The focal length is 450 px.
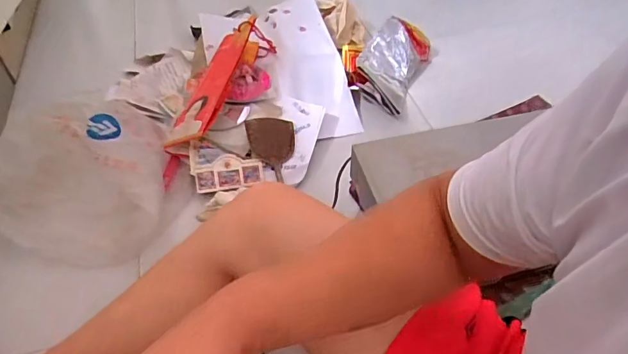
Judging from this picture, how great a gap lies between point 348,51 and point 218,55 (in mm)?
304

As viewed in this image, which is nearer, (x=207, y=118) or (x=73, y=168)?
(x=73, y=168)

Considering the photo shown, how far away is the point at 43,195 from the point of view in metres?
0.732

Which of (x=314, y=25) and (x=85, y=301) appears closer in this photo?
(x=85, y=301)

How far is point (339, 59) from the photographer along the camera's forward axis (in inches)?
43.52

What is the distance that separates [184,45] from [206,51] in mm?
271

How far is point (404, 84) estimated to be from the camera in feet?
3.473

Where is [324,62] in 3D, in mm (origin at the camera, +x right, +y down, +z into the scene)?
(25, -272, 1078)

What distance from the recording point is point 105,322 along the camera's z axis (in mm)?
520

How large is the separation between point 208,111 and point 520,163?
63.7 cm

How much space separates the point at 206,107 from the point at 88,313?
1.313ft

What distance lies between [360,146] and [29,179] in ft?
1.792

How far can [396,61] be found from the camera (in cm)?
105.3

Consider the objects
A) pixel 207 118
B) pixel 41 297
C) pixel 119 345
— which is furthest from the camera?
pixel 207 118

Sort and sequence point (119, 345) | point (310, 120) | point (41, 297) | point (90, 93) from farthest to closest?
point (90, 93) → point (310, 120) → point (41, 297) → point (119, 345)

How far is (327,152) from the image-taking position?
3.020ft

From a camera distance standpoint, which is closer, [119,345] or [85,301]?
[119,345]

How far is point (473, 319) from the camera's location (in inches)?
19.14

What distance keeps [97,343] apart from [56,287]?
0.737ft

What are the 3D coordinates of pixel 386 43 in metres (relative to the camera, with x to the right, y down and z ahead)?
(0.170, -0.315, 1.066)

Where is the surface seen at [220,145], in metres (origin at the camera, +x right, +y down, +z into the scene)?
(-0.174, -0.058, 0.844)

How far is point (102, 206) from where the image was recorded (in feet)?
2.357

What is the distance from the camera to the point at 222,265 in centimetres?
51.1
